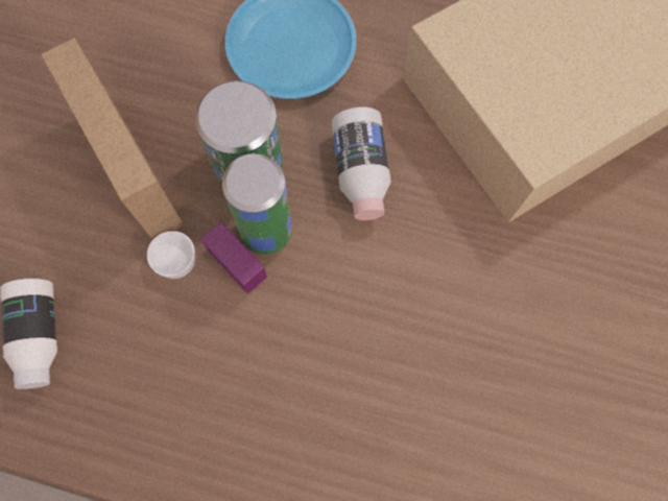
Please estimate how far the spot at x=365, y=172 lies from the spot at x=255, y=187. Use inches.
5 inches

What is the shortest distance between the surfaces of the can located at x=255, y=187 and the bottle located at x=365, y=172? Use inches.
2 inches

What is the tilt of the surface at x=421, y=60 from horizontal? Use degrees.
90°

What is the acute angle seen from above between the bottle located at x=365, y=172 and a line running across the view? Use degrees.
83°

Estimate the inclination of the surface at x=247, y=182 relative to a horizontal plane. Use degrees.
0°

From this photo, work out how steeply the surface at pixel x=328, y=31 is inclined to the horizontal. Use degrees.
2°

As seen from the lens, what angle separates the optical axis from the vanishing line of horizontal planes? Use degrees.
73°

